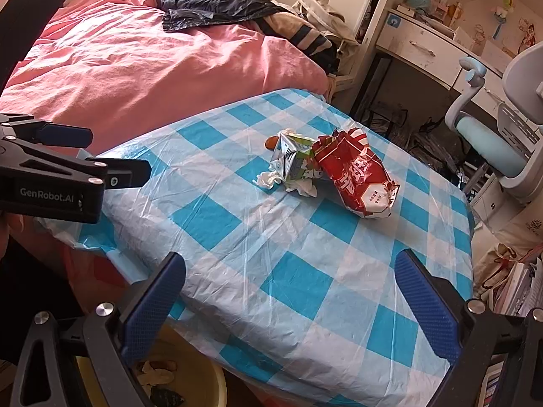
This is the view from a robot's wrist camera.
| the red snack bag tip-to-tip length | 12.2 cm. |
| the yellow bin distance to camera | 38.4 cm. |
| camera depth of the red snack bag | 31.4 cm. |
